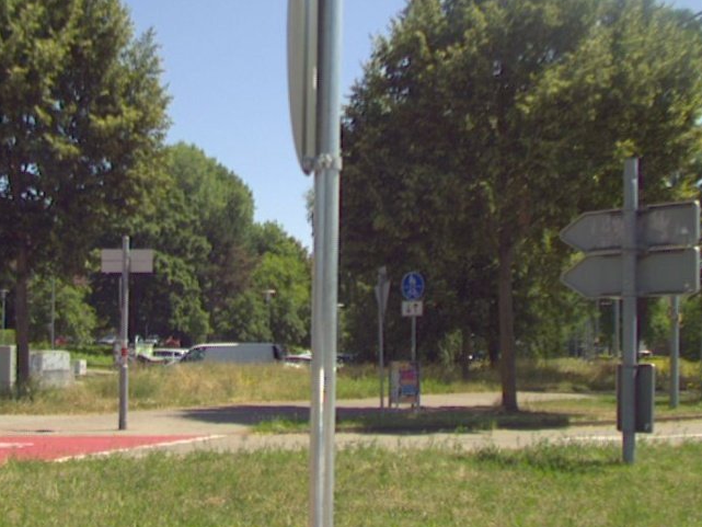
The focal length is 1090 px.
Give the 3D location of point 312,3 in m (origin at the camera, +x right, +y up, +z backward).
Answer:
(-0.09, 0.55, -2.44)

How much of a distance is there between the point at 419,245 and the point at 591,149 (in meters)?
4.05

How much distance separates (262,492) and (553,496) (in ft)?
8.35

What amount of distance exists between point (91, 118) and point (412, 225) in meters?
7.73

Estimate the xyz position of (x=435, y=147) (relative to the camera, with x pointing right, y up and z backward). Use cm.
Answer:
(175, 247, -2504)

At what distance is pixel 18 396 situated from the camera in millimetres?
23825

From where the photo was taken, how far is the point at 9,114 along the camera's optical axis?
2304cm

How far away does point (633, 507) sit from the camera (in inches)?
335

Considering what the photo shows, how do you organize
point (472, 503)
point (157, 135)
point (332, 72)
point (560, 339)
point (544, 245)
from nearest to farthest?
point (332, 72) < point (472, 503) < point (157, 135) < point (544, 245) < point (560, 339)

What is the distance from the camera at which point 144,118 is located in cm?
2484

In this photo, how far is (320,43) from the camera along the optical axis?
2.52 metres

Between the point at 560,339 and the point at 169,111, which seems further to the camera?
the point at 560,339

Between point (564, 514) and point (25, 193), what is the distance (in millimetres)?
19657

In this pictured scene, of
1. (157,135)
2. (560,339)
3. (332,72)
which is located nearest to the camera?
(332,72)

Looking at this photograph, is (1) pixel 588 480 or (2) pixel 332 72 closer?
(2) pixel 332 72

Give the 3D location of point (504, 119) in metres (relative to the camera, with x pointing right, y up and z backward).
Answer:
(3.38, 3.19, -26.57)

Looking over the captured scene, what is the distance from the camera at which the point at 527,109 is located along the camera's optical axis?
22787 millimetres

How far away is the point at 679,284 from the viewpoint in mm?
12810

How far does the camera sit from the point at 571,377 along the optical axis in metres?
42.2

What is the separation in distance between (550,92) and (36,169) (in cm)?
1088

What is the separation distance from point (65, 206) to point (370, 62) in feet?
79.2

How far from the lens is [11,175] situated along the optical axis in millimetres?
25244
